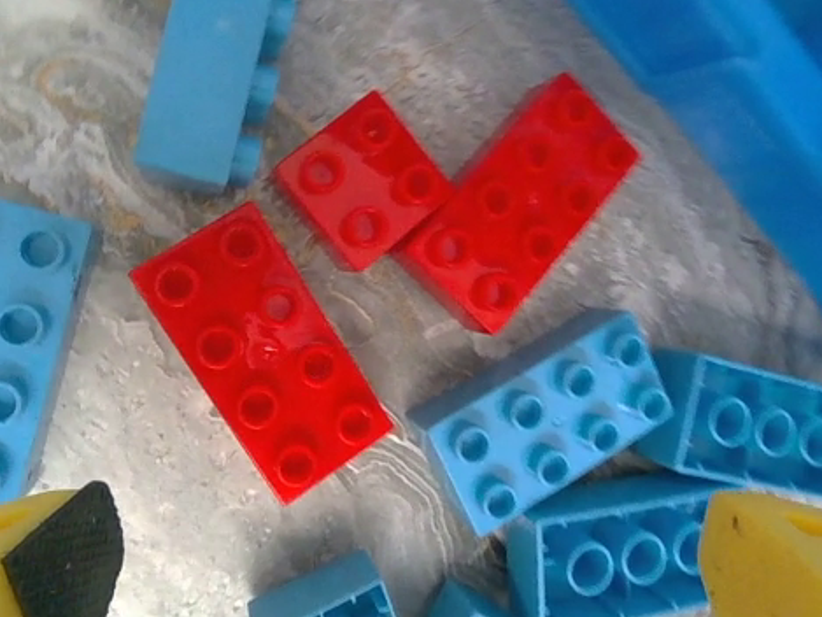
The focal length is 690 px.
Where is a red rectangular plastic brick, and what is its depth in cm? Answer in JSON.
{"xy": [360, 177], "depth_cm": 16.2}
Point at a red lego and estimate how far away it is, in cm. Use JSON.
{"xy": [228, 295], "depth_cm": 15.3}
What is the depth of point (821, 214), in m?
0.167
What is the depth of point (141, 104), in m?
0.166
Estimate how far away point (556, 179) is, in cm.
17.5
